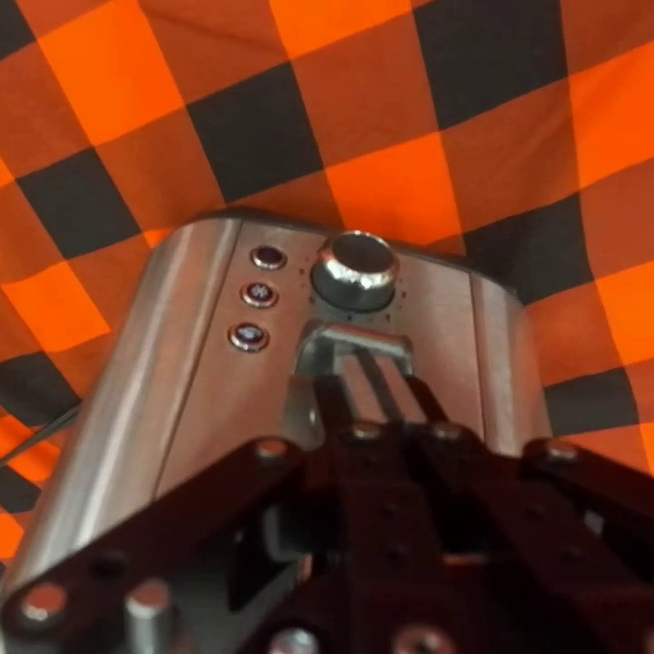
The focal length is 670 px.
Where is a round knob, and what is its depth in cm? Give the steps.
Location: (356, 270)
Opposite edges: (320, 254), (394, 291)
Apparent size = √((394 - 320)² + (291 - 254)²) = 83 px
True size ≈ 2.6 cm
Depth = focal length × true size / apparent size = 670 × 2.6 / 83 = 21.0 cm
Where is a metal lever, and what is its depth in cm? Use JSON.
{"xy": [362, 339], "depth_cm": 18.5}
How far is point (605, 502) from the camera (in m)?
0.109
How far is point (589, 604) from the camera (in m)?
0.077
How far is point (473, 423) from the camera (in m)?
0.189
